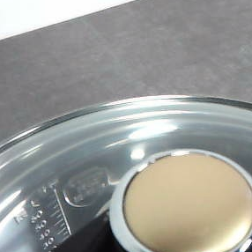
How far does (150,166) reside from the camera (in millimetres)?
109

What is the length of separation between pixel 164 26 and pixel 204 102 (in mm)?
398

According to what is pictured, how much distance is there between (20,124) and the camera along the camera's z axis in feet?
1.475

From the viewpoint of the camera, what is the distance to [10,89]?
497 millimetres

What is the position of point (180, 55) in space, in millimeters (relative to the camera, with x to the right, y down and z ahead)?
(71, -91, 514)

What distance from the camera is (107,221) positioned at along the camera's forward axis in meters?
0.117

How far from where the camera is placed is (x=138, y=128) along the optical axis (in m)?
0.192

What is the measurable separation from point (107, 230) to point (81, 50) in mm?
453

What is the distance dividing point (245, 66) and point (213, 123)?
12.74 inches

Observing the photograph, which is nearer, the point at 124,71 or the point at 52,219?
the point at 52,219

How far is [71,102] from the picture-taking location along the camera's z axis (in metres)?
0.467

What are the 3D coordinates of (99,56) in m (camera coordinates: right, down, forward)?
(-0.034, -0.089, 0.530)

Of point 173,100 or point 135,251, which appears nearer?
point 135,251

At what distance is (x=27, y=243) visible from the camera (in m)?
0.170

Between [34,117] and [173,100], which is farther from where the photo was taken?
[34,117]

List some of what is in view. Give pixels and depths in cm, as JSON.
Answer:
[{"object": "knob", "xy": [190, 207], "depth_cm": 9.7}]

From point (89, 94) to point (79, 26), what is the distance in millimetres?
156

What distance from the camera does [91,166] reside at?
18.6 centimetres
